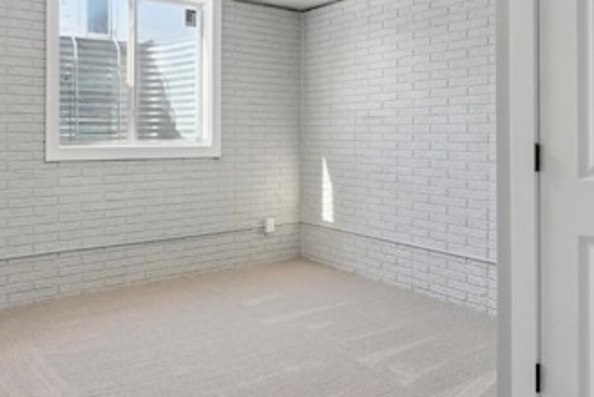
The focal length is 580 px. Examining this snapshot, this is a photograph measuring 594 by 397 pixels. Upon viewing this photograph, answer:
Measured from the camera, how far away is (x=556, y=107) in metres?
2.10

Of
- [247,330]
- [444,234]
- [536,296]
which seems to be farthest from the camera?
[444,234]

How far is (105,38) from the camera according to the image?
472cm

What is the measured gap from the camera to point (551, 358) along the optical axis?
2.20m

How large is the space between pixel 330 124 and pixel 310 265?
1.36m

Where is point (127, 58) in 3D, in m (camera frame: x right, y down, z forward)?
(-1.42, -1.18, 4.84)

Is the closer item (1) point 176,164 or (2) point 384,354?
(2) point 384,354

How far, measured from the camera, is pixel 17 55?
421 cm

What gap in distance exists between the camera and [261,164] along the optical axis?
5600 millimetres

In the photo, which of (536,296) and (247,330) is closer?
(536,296)

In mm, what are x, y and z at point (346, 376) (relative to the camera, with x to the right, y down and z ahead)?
(262, 916, 3131)

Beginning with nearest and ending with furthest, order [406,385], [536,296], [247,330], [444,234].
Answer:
1. [536,296]
2. [406,385]
3. [247,330]
4. [444,234]

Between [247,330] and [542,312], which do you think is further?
[247,330]

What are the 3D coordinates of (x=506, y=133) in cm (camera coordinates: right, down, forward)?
(82, -26, 226)

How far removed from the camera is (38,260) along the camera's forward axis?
14.6 feet

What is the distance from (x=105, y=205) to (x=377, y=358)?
8.36 feet

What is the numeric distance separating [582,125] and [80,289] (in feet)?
12.7

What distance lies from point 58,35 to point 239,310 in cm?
250

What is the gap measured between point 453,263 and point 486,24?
1.80 meters

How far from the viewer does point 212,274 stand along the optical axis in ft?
17.3

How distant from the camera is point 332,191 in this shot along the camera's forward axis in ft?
18.2

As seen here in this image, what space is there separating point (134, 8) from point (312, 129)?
2002mm

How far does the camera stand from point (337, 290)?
4.76 meters
